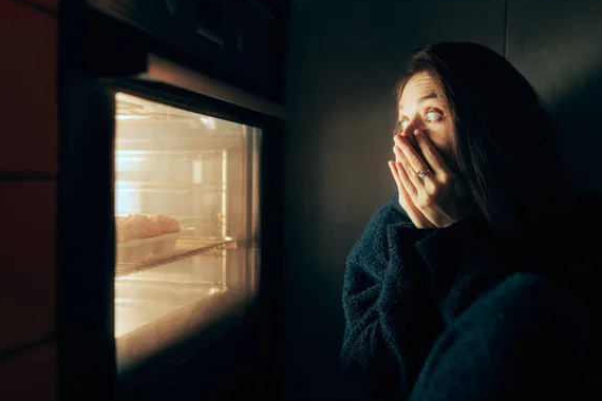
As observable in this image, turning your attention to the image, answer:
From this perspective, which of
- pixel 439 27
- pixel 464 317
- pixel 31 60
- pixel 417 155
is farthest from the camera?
pixel 439 27

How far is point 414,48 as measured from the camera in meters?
1.25

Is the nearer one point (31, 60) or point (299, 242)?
point (31, 60)

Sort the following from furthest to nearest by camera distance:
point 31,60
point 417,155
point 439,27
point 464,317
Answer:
point 439,27, point 417,155, point 464,317, point 31,60

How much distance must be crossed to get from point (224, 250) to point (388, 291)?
0.44 metres

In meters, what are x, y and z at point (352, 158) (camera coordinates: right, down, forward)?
(0.14, -0.12, 1.31)

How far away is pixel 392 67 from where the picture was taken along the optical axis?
4.16 ft

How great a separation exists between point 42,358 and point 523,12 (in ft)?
4.07

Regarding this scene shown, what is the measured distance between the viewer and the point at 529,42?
1155 millimetres

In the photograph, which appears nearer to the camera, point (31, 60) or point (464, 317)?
point (31, 60)

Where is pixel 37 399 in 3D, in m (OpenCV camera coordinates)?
(-0.33, 0.25, 0.59)

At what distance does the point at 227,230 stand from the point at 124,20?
592 mm

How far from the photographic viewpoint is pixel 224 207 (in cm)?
116

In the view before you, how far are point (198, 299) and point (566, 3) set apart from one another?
1.12 m

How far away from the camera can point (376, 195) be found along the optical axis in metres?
1.30

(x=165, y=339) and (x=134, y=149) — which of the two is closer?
(x=165, y=339)

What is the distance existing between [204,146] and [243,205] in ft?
0.59

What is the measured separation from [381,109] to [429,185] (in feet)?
1.24

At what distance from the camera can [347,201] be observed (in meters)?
1.32

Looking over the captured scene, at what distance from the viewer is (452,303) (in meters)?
0.89

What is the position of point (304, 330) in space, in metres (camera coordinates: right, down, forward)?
(0.01, 0.38, 1.35)

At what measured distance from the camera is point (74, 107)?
62 centimetres

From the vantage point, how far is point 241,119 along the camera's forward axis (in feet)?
3.40
